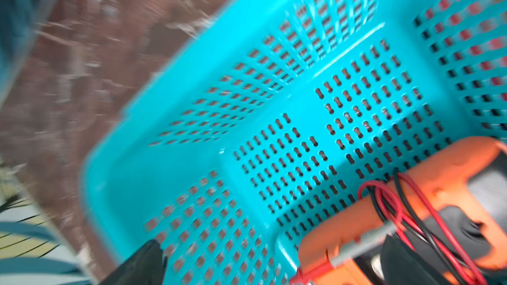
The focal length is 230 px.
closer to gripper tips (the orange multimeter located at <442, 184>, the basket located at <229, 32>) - The basket
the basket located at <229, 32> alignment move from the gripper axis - 21 mm to the left and 73 mm up
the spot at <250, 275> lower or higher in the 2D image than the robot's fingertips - Lower
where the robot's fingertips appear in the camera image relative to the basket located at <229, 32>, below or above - Below
